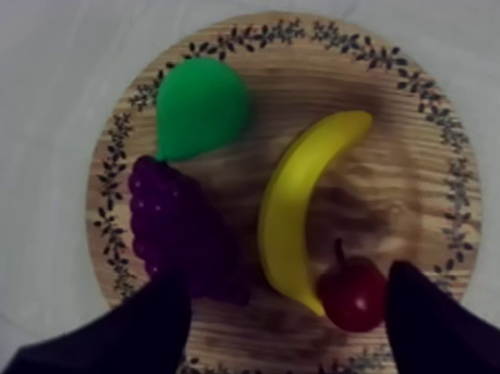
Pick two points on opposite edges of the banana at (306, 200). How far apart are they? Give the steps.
True size: about 12.6 cm
Opposite edges: (284, 293), (328, 116)
Size in the image = sqrt((328 - 284)^2 + (293 - 116)^2) = 182 px
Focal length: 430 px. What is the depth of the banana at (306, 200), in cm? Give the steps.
Distance from the camera = focal length * true size / size in the image = 430 * 12.6 / 182 = 29.8 cm
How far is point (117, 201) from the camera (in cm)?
30.9
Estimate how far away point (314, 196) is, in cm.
31.2
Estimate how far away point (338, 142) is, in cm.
28.2
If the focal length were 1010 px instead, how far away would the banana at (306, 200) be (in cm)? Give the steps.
Distance from the camera = focal length * true size / size in the image = 1010 * 12.6 / 182 = 69.9 cm
